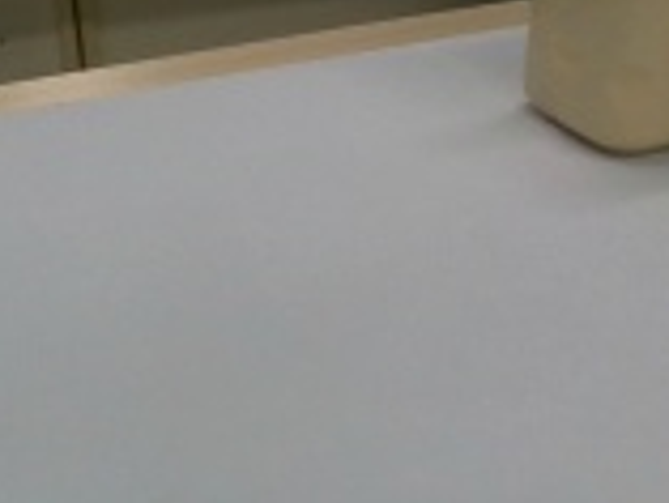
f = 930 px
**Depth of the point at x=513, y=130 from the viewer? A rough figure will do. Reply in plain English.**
From the lens, the point at x=513, y=130 is about 0.44 m away.

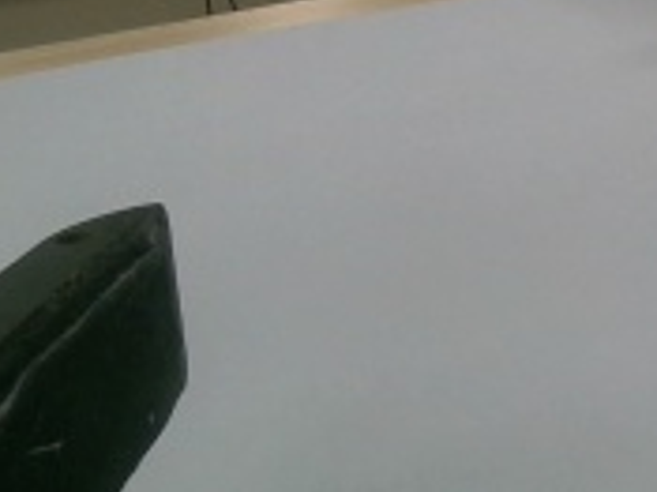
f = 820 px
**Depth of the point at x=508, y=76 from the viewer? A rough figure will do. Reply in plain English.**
From the lens, the point at x=508, y=76 is about 0.39 m away.

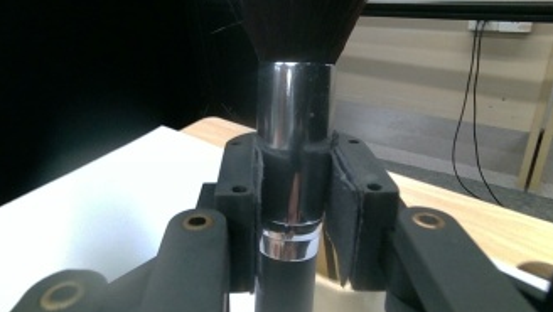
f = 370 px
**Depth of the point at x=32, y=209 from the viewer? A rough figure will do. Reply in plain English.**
From the lens, the point at x=32, y=209 is about 0.45 m away.

